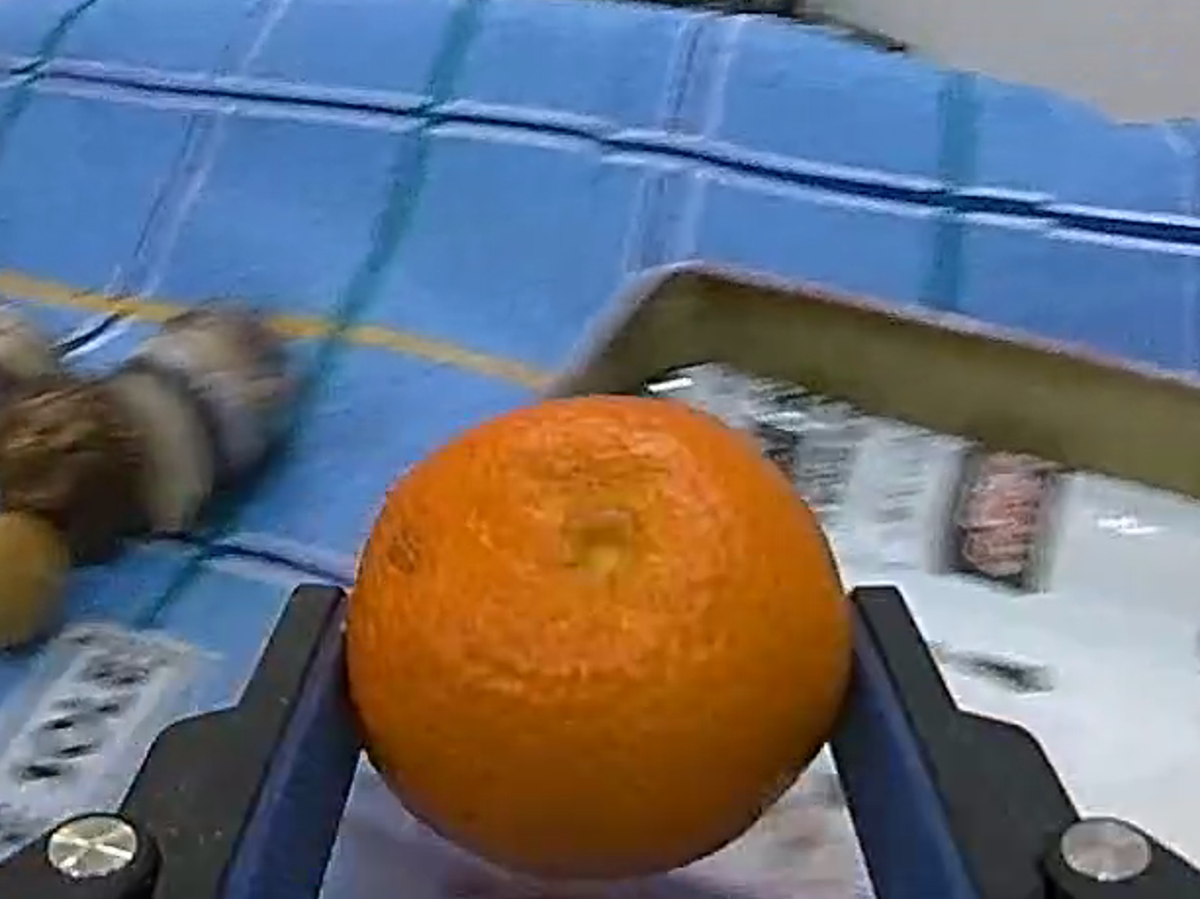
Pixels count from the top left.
How wide must the gripper open to fit around the orange at (600, 639)? -> Approximately 45mm.
